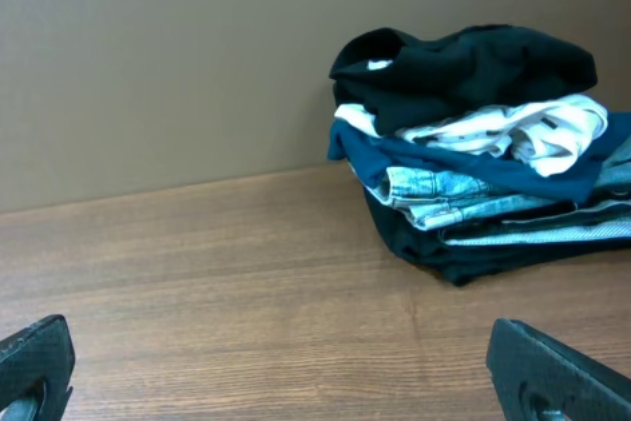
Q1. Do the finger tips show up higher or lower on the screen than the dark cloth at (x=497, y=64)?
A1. In the 2D image, the finger tips appear lower than the dark cloth at (x=497, y=64).

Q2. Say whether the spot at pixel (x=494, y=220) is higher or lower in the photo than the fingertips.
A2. In the photo, the spot at pixel (x=494, y=220) appears higher than the fingertips.

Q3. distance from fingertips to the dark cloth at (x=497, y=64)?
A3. About 37.3 cm straight-line.

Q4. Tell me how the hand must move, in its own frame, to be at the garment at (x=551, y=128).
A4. You'd move 22.1 cm right, 4.2 cm down and 28.1 cm forward.

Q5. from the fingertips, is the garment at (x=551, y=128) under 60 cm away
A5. yes

